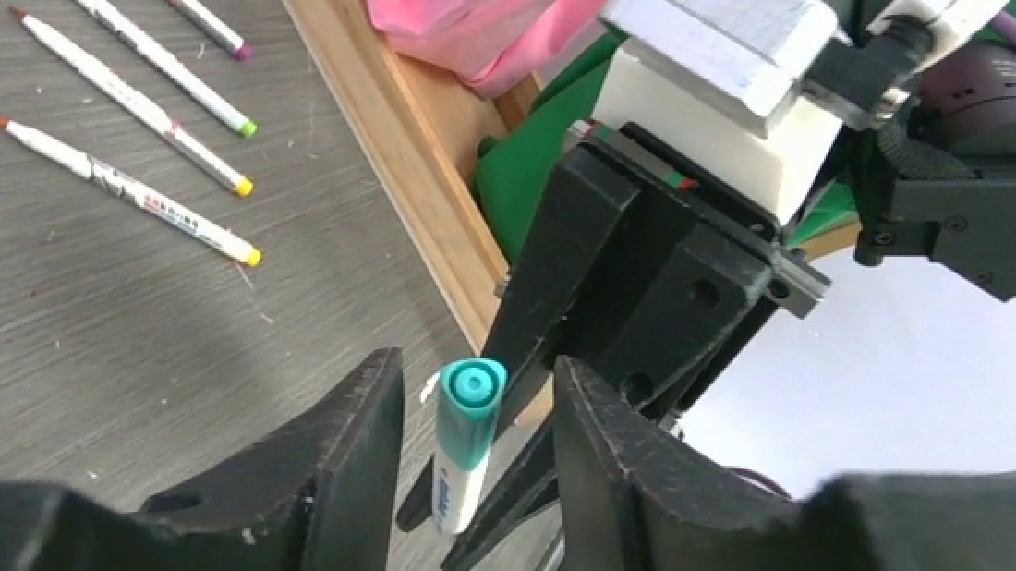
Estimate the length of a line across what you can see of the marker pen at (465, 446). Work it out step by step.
True span: about 1.1 cm
Edge pixels: (436, 440), (488, 452)
Apparent span = sqrt((488 - 436)^2 + (452 - 440)^2) = 53 px
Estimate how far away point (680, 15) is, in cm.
14.0
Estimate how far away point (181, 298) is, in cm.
35.0
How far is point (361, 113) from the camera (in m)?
0.497
